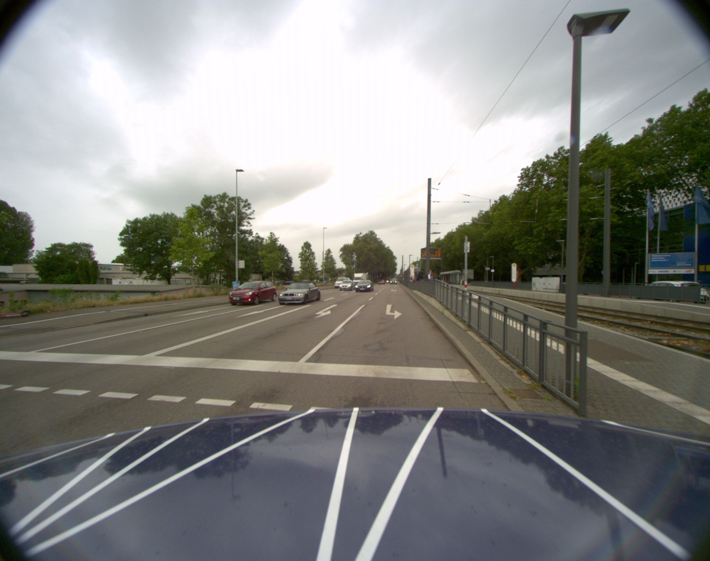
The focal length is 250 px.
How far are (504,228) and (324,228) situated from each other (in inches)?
1371

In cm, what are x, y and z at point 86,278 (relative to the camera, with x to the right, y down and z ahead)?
(-5323, -97, 4924)

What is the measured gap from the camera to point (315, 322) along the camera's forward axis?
9.48m

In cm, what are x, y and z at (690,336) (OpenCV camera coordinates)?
(1025, 164, 766)

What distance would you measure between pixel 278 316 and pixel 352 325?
4.21 meters

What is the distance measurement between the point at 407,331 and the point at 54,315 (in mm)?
15084

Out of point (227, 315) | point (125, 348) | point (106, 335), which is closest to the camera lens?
point (125, 348)

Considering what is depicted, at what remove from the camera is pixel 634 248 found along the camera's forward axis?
1932 inches

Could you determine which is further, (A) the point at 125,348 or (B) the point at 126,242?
(B) the point at 126,242

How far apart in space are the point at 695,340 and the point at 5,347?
18896 millimetres

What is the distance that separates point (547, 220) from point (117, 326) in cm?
4497

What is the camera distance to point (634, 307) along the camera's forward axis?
12.0 m

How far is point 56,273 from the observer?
5252cm

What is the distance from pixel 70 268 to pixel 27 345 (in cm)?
7073

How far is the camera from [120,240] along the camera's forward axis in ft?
134

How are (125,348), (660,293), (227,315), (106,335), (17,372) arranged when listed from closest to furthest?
(17,372) → (125,348) → (106,335) → (227,315) → (660,293)

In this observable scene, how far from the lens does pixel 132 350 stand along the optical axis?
618 cm

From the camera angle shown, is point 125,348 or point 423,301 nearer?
point 125,348

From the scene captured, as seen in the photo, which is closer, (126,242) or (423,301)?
(423,301)

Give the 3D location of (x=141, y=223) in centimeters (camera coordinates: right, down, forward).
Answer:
(-3454, -959, 4013)

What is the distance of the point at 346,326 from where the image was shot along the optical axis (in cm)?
867

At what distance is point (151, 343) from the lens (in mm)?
6841

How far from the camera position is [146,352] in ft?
19.3
